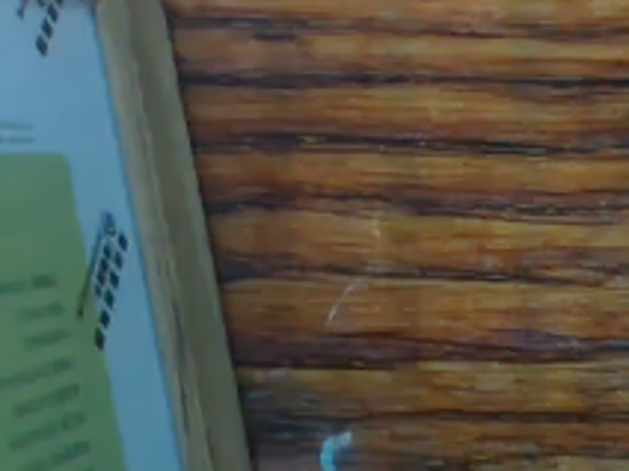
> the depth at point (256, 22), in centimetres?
Approx. 42.5 cm
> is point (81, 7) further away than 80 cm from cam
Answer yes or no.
No
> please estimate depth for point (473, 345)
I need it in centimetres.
Approx. 42.0 cm
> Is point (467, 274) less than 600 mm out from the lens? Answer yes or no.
Yes
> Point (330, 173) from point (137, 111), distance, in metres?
Approx. 0.063 m
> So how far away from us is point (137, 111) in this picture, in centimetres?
Approx. 40.3 cm
